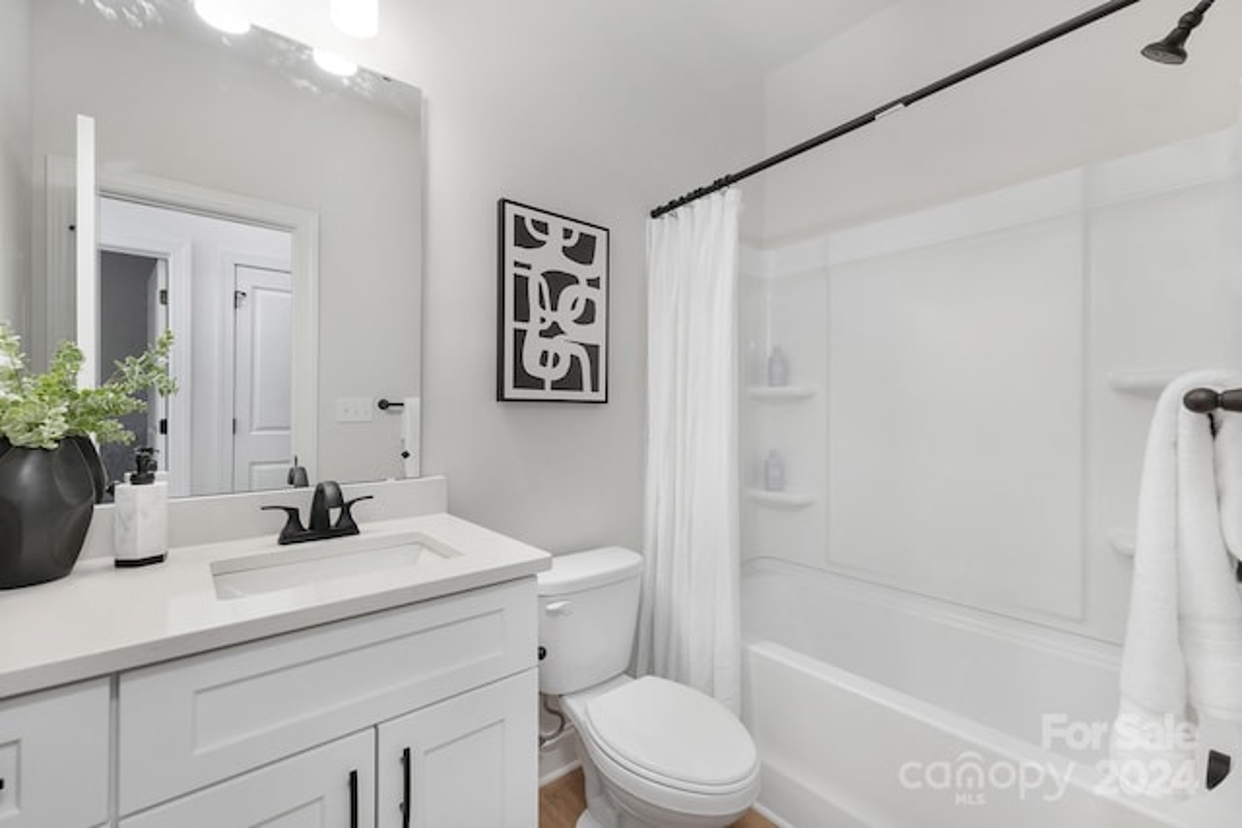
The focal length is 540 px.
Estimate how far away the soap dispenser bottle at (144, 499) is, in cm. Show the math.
Endpoints: (141, 446), (141, 566)
Real size ≈ 22.8 cm
Apparent size = 566 - 446 = 120 px
Depth = focal length · real size / apparent size = 540 · 22.8 / 120 = 102.6 cm
